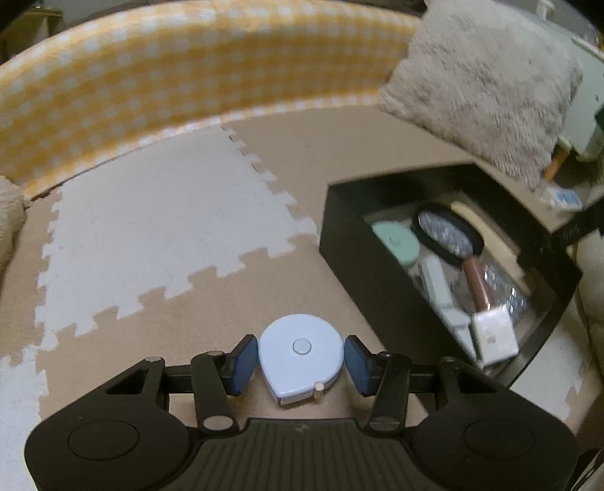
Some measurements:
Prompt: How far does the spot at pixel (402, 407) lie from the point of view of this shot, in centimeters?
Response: 6.7 centimeters

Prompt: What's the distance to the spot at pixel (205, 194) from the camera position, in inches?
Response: 11.4 inches

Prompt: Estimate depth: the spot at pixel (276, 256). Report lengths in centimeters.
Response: 24.1 centimeters

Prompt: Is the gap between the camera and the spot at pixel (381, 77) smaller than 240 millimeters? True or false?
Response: false

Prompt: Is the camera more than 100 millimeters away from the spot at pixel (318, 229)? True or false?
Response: true

